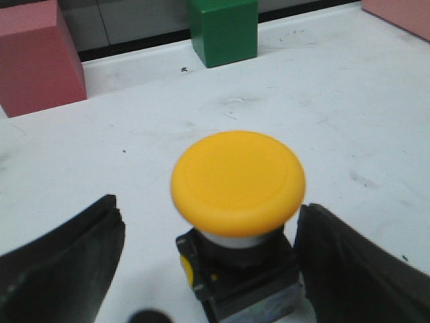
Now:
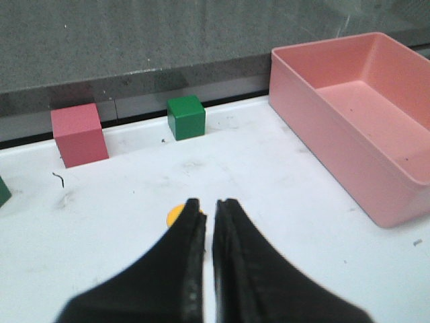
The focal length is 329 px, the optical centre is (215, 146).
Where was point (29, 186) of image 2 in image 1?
out of view
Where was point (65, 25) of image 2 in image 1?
out of view
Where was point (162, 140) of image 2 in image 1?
[183, 69]
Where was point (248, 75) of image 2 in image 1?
out of view
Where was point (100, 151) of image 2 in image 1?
[68, 84]
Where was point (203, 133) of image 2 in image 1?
[254, 54]
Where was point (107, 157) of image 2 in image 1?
[85, 97]
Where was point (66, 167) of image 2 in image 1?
[9, 116]
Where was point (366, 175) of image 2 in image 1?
out of view
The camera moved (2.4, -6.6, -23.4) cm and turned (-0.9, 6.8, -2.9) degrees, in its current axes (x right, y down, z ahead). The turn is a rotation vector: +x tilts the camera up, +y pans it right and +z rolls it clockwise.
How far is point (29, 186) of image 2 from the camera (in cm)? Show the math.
In image 1: out of view, so can't triangulate
Depth ≈ 44.1 cm
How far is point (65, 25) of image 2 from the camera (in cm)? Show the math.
In image 1: out of view, so can't triangulate
Depth ≈ 58.2 cm
